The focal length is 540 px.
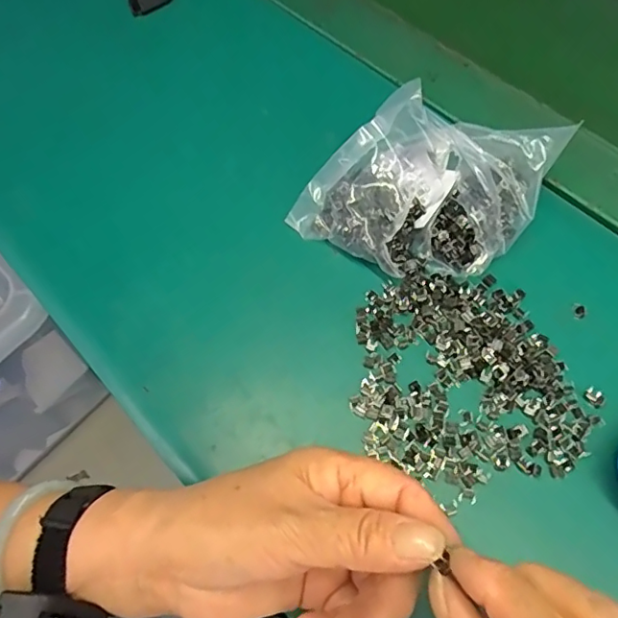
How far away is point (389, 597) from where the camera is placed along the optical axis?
20.6cm

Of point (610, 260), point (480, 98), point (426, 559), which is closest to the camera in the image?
point (426, 559)

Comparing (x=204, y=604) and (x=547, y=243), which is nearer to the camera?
(x=204, y=604)

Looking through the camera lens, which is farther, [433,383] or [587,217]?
[587,217]

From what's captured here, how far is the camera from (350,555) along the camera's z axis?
0.675 feet

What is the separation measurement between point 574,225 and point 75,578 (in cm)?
34.3

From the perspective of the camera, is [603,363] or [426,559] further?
[603,363]

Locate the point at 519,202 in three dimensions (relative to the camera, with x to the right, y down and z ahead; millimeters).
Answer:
(134, -67, 345)

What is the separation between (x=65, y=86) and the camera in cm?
85.4

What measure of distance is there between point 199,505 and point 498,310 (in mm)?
210

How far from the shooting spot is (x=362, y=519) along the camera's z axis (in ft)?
0.69

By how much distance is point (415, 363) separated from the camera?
32.5 cm

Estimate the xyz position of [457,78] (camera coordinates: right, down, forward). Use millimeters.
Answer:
(117, -182, 428)

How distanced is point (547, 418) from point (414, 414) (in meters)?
0.07

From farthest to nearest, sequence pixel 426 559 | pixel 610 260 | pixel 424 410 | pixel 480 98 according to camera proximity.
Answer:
pixel 480 98 > pixel 610 260 > pixel 424 410 > pixel 426 559

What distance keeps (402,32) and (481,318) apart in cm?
26.8

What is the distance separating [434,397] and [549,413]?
0.06m

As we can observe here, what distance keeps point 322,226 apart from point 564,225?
6.19 inches

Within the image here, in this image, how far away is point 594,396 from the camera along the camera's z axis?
0.31 metres

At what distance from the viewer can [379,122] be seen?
1.092 feet

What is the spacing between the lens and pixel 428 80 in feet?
1.39

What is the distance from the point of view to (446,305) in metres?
0.33

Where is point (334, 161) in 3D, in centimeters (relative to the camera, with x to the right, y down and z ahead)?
(1.6, -9.4, 34.8)
